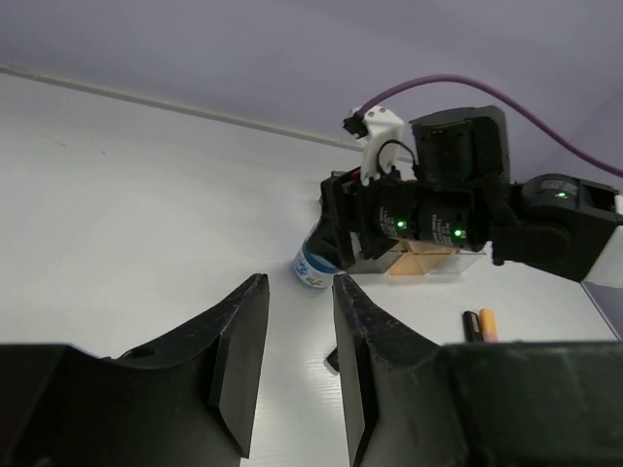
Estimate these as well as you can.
Quick one: depth of the spot at 93,78? (Unit: inches) 24.9 inches
From where this photo was taken, how far away is the held disc @ 315,265? (Unit: inches) 18.8 inches
Depth check: which is nearer the camera, the spot at 194,215 or the spot at 9,239? the spot at 9,239
